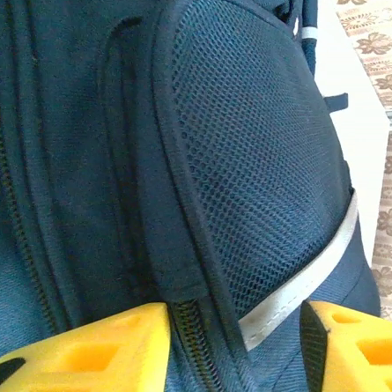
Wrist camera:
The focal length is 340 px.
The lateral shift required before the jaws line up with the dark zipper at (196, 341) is 1.0 cm left.
